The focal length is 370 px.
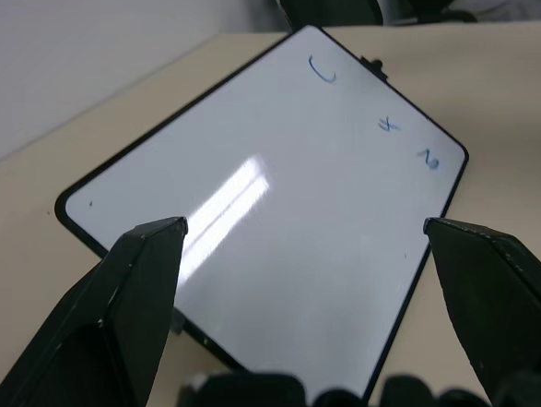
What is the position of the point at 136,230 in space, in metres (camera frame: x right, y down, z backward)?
(-0.031, 0.006, -0.084)

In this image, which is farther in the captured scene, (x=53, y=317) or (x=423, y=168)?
(x=423, y=168)

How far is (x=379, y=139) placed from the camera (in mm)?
313

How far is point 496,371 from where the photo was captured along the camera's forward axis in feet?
0.23

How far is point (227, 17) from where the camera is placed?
2.773ft

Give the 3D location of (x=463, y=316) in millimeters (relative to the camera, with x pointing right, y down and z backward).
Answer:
(45, 26, -83)

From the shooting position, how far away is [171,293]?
0.298 feet

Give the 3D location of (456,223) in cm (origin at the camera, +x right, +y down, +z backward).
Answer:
(4.8, 0.5, -9.2)

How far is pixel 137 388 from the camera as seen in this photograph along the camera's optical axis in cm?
6.9

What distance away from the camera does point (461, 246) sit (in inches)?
3.32

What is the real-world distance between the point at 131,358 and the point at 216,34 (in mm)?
883

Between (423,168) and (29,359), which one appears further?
(423,168)

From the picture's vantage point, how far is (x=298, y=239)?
0.24 metres

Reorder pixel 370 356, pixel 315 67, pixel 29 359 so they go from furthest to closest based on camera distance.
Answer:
pixel 315 67
pixel 370 356
pixel 29 359

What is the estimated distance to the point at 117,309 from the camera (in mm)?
62

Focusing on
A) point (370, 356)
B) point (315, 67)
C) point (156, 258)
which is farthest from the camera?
point (315, 67)

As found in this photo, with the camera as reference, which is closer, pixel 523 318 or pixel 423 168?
pixel 523 318

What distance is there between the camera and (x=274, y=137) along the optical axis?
10.66 inches

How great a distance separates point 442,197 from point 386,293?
0.389 ft

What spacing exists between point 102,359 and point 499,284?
74 mm

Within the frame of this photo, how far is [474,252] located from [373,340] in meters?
0.16
